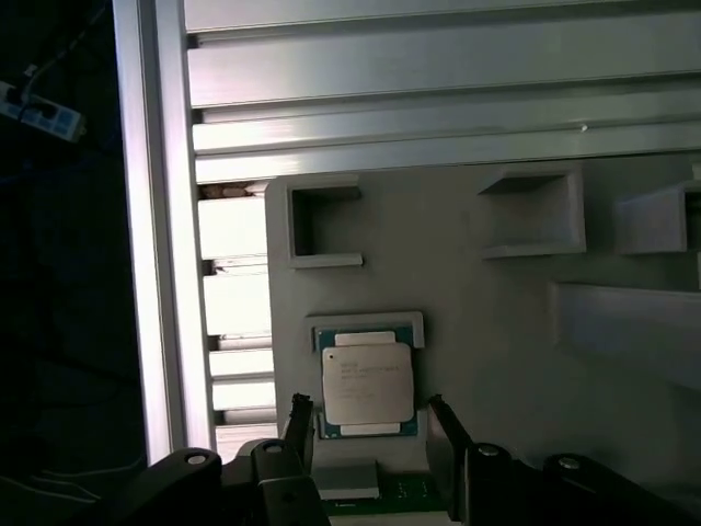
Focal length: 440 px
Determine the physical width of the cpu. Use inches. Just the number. 1.7
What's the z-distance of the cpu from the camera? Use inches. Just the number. 8.1
